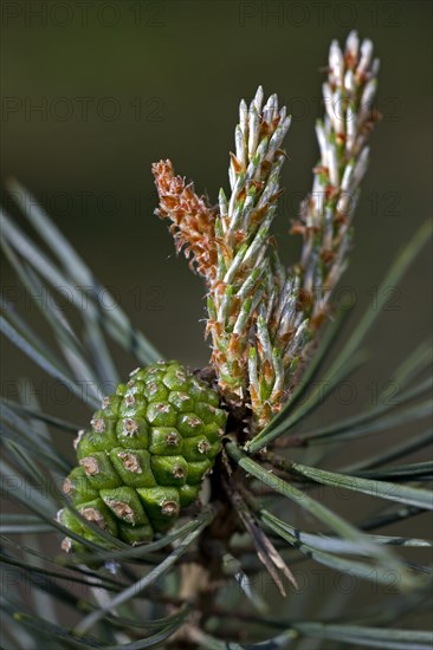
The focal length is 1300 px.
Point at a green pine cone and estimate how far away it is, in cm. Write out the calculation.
Position in the image: (144, 454)
Edge pixels: (76, 548), (196, 378)
Size in the image = √((196 - 76)² + (548 - 378)²) = 208 px
Actual size ≈ 3.3 cm
Depth = focal length × actual size / size in the image = 1300 × 3.3 / 208 = 20.6 cm
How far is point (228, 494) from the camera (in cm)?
21.8
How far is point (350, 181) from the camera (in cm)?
23.2
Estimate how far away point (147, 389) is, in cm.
20.8
